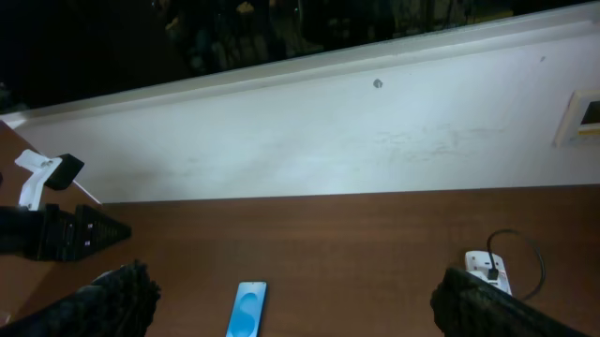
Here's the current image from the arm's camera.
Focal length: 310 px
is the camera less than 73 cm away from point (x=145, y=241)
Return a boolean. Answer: false
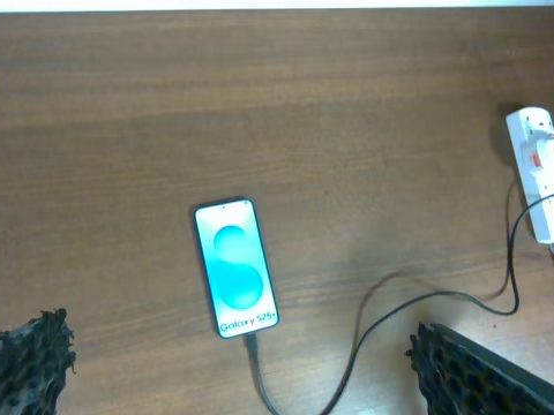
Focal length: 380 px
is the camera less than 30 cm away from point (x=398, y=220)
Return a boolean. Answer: false
